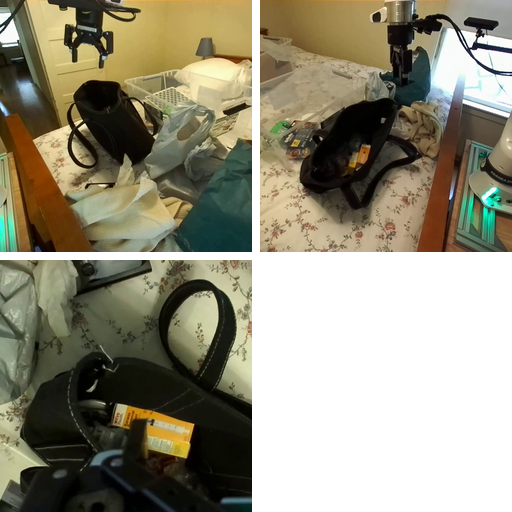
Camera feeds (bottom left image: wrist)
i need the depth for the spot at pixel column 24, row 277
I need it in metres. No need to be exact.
0.50 metres
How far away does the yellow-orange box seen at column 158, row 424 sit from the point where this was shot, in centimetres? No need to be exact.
52 centimetres
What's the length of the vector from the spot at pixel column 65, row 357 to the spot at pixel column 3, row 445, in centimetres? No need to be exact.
19 centimetres
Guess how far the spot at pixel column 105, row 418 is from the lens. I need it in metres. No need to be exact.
0.54 metres
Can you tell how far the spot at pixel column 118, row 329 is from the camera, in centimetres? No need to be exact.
56 centimetres
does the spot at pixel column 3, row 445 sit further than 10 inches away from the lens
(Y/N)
Y
